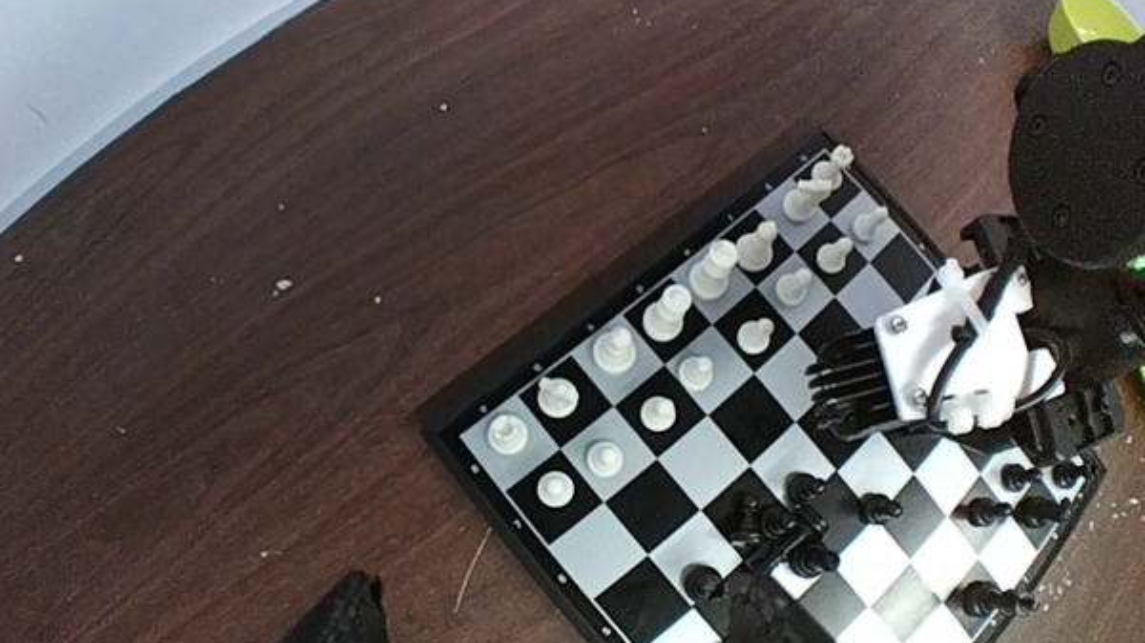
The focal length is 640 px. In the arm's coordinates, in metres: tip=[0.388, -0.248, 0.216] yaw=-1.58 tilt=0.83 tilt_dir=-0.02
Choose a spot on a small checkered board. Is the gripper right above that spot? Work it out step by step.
Small checkered board: pixel (607, 554)
Where the gripper would land: (552, 562)
Error right in the picture ≈ 0.024 m
Error up in the picture ≈ 0.003 m
Picture right, in the arm's axes = (cos(yaw), sin(yaw)) = (cos(-1.58), sin(-1.58)) = (-0.009, -1.000)
Picture up, in the arm's axes = (-sin(yaw), cos(yaw)) = (1.000, -0.009)
Move = error right × picture right + error up × picture up = 0.024 × (-0.009, -1.000) + 0.003 × (1.000, -0.009) = (0.003, -0.024) m
New position = tip + move = (0.388, -0.248) + (0.003, -0.024) = (0.391, -0.272) m
Length of the move = √(0.003² + (-0.024)²) = 0.024 m
Lined up (within 0.02 m)? 0.024 ≥ 0.02, so no
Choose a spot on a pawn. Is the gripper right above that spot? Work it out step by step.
Pawn: pixel (710, 275)
Where the gripper would land: (552, 562)
Error right in the picture ≈ 0.076 m
Error up in the picture ≈ 0.134 m
Picture right, in the arm's axes = (cos(yaw), sin(yaw)) = (cos(-1.58), sin(-1.58)) = (-0.009, -1.000)
Picture up, in the arm's axes = (-sin(yaw), cos(yaw)) = (1.000, -0.009)
Move = error right × picture right + error up × picture up = 0.076 × (-0.009, -1.000) + 0.134 × (1.000, -0.009) = (0.133, -0.077) m
New position = tip + move = (0.388, -0.248) + (0.133, -0.077) = (0.521, -0.325) m
Length of the move = √(0.133² + (-0.077)²) = 0.154 m
Lined up (within 0.02 m)? 0.154 ≥ 0.02, so no
